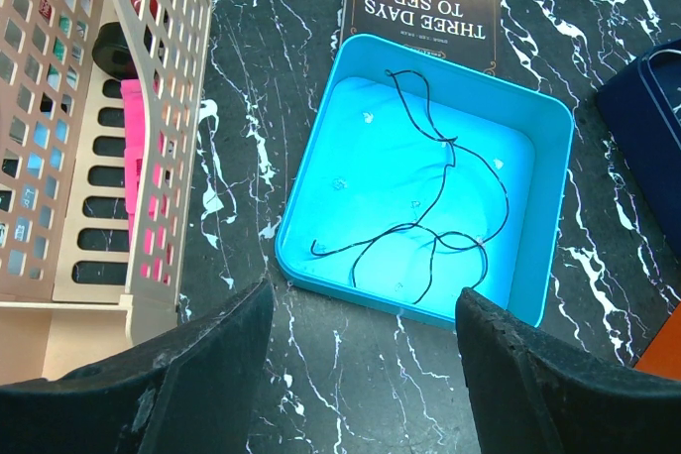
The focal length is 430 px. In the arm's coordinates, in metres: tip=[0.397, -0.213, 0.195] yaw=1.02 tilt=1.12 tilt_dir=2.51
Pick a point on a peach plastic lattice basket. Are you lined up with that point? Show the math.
Peach plastic lattice basket: at (43, 322)
Going straight down, the gripper lands at: (323, 320)
Error right in the picture ~ -0.184 m
Error up in the picture ~ -0.004 m
Picture right, in the arm's axes = (cos(yaw), sin(yaw)) = (cos(1.02), sin(1.02)) = (0.523, 0.852)
Picture up, in the arm's axes = (-sin(yaw), cos(yaw)) = (-0.852, 0.523)
Move = error right * picture right + error up * picture up = -0.184 * (0.523, 0.852) + (-0.004) * (-0.852, 0.523) = (-0.093, -0.159) m
New position = tip + move = (0.397, -0.213) + (-0.093, -0.159) = (0.304, -0.372) m
Length of the move = sqrt((-0.093)**2 + (-0.159)**2) = 0.184 m
Lined up (within 0.02 m)? 0.184 >= 0.02, so no
